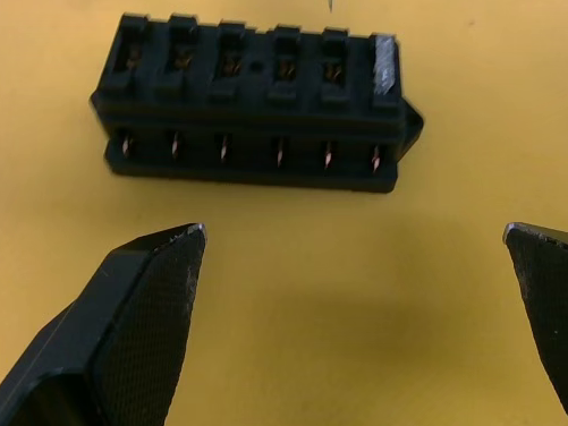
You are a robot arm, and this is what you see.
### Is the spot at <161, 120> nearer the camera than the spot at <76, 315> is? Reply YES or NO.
NO

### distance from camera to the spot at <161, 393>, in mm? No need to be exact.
78 millimeters

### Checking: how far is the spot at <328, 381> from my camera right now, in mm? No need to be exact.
115 millimeters

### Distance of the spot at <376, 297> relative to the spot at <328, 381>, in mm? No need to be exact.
26 millimeters

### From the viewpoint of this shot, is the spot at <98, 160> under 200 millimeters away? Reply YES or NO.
YES

